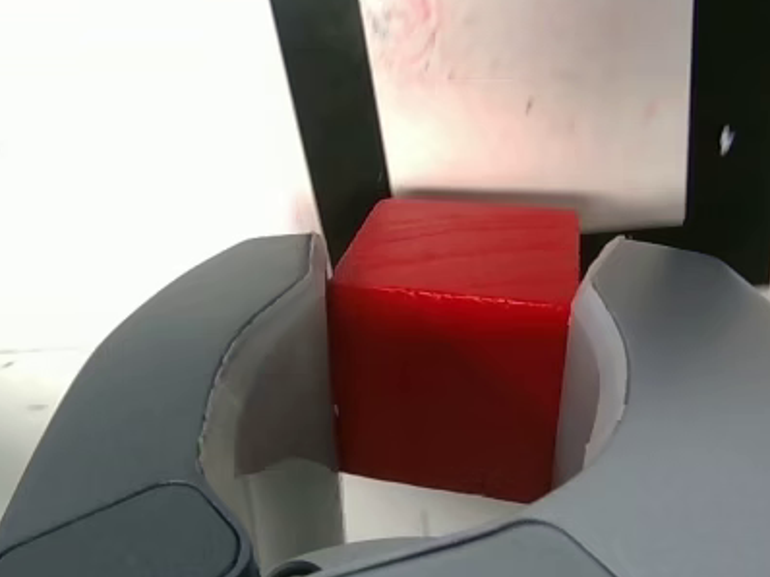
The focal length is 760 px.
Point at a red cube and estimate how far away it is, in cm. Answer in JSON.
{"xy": [451, 347], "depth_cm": 12.0}
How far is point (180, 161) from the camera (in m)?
0.176
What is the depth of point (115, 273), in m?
0.198
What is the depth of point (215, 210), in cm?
18.2
